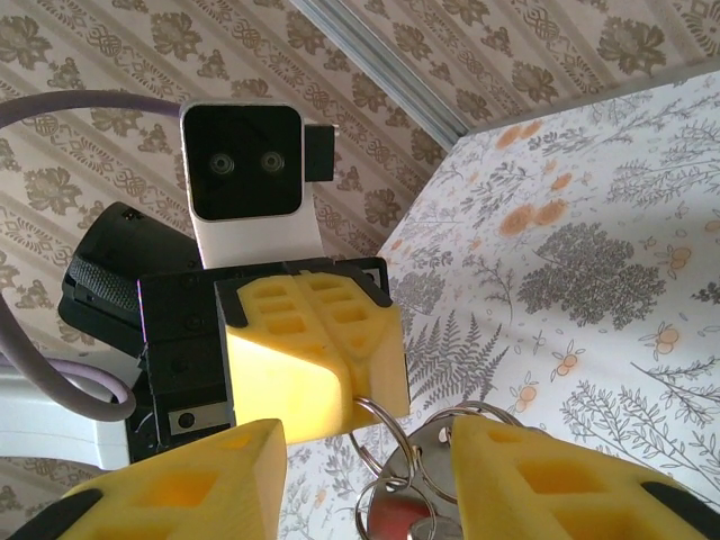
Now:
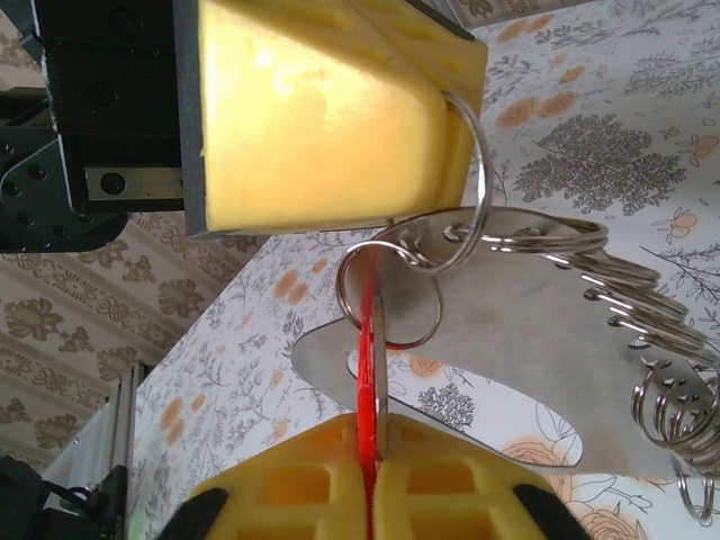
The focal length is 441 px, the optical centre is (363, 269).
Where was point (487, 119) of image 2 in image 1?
[492, 227]
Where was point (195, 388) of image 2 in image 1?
hidden
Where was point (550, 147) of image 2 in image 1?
[547, 257]
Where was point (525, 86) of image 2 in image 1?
[522, 192]
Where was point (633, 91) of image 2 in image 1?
[615, 199]
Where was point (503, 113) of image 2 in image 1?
[505, 220]
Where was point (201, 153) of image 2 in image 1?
moved
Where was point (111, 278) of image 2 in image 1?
hidden
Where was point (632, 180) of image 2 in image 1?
[619, 292]
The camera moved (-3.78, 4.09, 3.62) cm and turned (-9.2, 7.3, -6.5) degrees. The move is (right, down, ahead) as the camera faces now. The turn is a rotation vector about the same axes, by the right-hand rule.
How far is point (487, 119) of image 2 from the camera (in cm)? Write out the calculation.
In image 1: (492, 227)
Lens distortion: small
Without the rotation = (492, 227) rotated by (9.2, -7.3, 6.5) degrees = (443, 168)
Disparity in y = 168 - 119 = 49 px
Pixels from centre = 168 - 269 = -101 px
Depth = (focal length * move down - pixels from centre * move ahead) / disparity = (441 * 4.09 - (-101) * 3.62) / 49 = (1803.69 - (-365.62)) / 49 = 2169.31 / 49 = 44.3 cm
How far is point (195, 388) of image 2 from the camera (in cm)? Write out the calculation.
In image 1: hidden, so can't triangulate
Depth ≈ 51.0 cm
